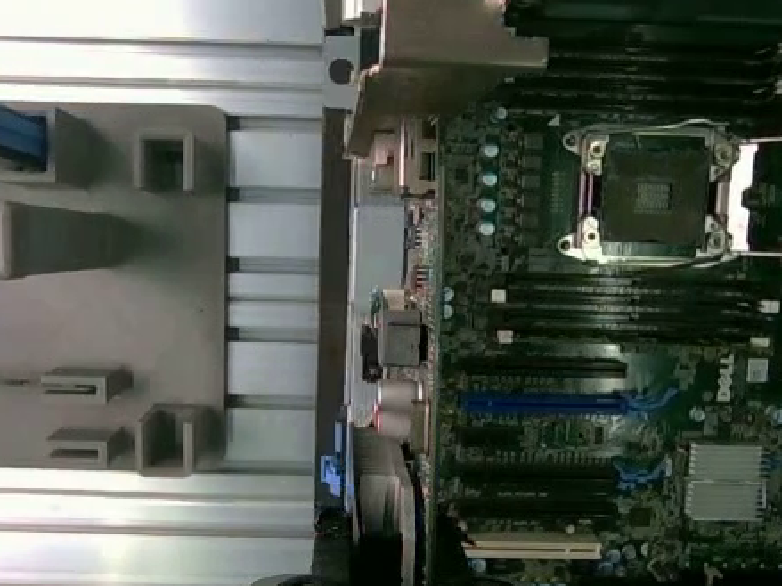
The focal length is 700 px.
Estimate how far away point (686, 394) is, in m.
0.40
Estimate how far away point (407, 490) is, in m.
0.13
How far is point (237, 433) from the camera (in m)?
0.42
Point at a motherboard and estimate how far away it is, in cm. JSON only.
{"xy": [658, 241], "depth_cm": 38.3}
